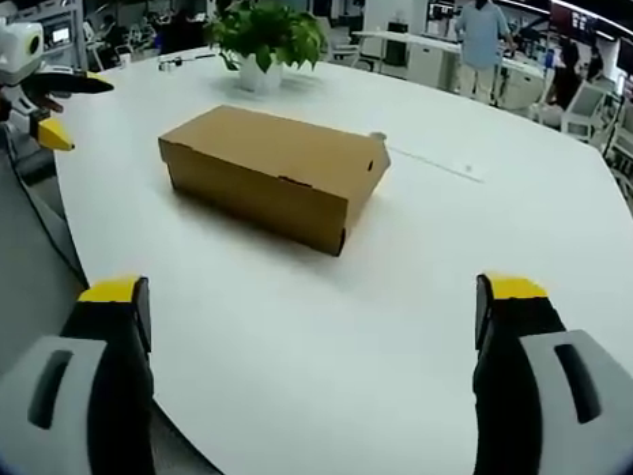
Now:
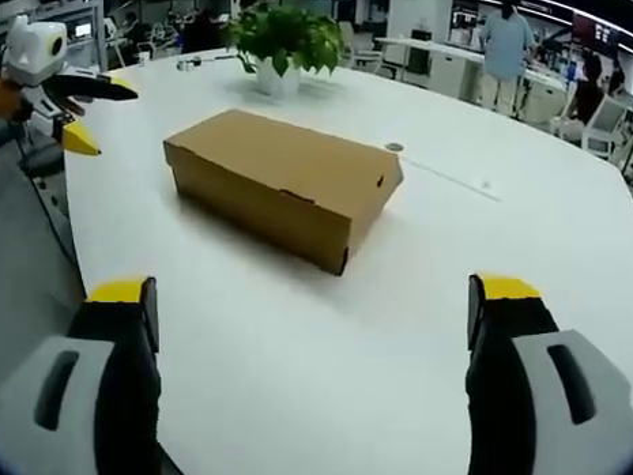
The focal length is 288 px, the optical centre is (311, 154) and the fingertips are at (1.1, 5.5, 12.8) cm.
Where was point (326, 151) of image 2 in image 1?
[317, 140]
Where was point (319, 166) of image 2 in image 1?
[312, 154]
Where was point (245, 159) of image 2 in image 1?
[240, 151]
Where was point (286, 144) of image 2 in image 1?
[278, 136]
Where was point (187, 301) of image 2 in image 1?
[185, 292]
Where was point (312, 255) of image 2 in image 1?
[309, 239]
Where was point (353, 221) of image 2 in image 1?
[349, 202]
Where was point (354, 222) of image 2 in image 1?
[350, 203]
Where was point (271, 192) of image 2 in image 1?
[269, 179]
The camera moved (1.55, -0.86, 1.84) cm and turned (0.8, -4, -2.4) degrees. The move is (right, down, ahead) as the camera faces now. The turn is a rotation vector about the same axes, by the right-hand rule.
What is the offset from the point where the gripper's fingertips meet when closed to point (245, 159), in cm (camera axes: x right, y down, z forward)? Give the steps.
In image 1: (240, 151)
Lens distortion: small
Without the rotation = (240, 151) rotated by (-0.8, 4, 2.4) degrees = (261, 153)
Shift in x = 261 − 245 = 16 px
Pixels from centre = 261 − 311 = -50 px
Depth = (focal length × move right − pixels from centre × move ahead) ÷ shift = (288 × 1.55 − (-50) × 1.84) ÷ 16 = (446.4 − (-92)) ÷ 16 = 538.4 ÷ 16 = 33.6 cm
Right of the camera ≈ -7.9 cm
Down from the camera ≈ 0.7 cm
From the fingertips = (right, down, depth) − fingertips = (-7.9, 0.7, 33.6) − (1.1, 5.5, 12.8) = (-9.0, -4.8, 20.8) cm
Between the fingers? no
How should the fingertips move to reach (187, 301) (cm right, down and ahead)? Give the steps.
In image 1: (185, 292)
Lens distortion: too large to triangulate
Estimated depth ≈ 25.5 cm
Right of the camera ≈ -13.2 cm
Down from the camera ≈ 15.6 cm
From the fingertips = (right, down, depth) − fingertips = (-13.2, 15.6, 25.5) − (1.1, 5.5, 12.8) = (-14.3, 10.1, 12.7) cm
Between the fingers? no
